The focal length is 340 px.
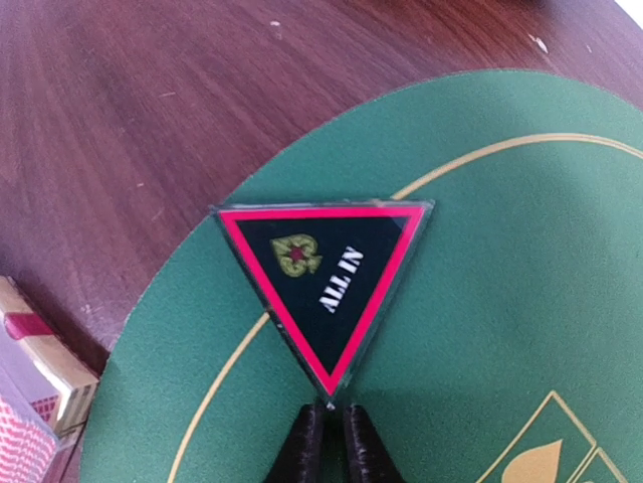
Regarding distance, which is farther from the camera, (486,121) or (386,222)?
(486,121)

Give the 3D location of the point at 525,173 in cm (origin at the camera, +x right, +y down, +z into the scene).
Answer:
(7.9, -2.6, 11.8)

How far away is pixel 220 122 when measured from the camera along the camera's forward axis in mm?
117

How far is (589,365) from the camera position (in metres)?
0.101

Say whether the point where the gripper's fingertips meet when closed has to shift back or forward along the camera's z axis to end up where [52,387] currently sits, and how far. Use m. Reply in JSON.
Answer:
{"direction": "back", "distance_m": 0.020}

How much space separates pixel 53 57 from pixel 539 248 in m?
0.247

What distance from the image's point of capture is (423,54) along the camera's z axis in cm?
13.0

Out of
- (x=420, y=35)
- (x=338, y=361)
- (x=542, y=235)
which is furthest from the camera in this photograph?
(x=420, y=35)

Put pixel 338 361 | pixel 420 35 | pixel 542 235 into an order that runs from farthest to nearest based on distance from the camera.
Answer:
pixel 420 35 > pixel 542 235 > pixel 338 361

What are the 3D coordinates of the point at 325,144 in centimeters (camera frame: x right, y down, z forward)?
(0.0, -3.3, 11.5)

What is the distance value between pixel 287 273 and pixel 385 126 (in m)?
0.064

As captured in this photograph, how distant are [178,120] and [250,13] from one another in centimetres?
6.4

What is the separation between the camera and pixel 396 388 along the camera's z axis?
9.8 centimetres

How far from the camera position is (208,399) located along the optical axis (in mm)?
94

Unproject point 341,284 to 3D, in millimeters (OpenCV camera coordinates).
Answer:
(4, 13, 95)

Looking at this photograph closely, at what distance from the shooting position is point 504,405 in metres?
0.097

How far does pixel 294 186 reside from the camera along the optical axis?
0.111m

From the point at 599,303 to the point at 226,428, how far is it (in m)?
0.148

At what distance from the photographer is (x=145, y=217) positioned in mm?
107

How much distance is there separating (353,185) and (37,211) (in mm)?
128

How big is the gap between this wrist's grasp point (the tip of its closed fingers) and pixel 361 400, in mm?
11

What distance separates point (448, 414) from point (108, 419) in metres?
0.115

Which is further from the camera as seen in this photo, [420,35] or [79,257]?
[420,35]

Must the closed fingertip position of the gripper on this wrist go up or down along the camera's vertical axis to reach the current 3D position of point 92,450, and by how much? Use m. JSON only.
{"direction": "down", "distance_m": 0.020}

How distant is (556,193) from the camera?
117mm

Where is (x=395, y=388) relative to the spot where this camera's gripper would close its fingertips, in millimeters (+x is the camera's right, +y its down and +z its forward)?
(20, -8, 5)
